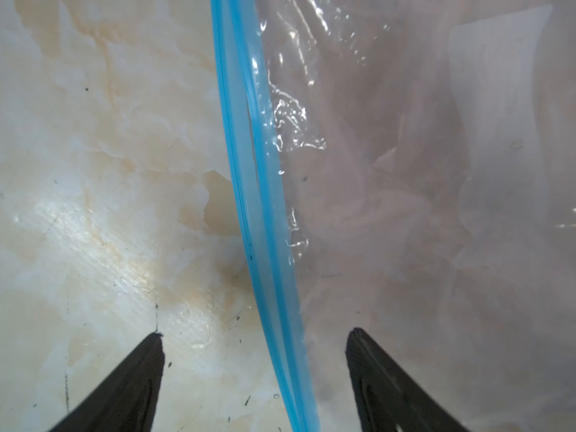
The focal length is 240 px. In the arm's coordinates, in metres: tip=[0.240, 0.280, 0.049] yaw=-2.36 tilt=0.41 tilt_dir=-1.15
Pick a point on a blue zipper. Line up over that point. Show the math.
Blue zipper: at (256, 209)
Where the gripper would land: (241, 296)
Error right in the picture ≈ 0.008 m
Error up in the picture ≈ 0.045 m
Picture right, in the arm's axes = (cos(yaw), sin(yaw)) = (cos(-2.36), sin(-2.36)) = (-0.710, -0.704)
Picture up, in the arm's axes = (-sin(yaw), cos(yaw)) = (0.704, -0.710)
Move = error right × picture right + error up × picture up = 0.008 × (-0.710, -0.704) + 0.045 × (0.704, -0.710) = (0.026, -0.038) m
Target = tip + move = (0.240, 0.280) + (0.026, -0.038) = (0.266, 0.242) m
Distance to move = √(0.026² + (-0.038)²) = 0.046 m
Lined up before moving (within 0.02 m)? 0.046 ≥ 0.02, so no
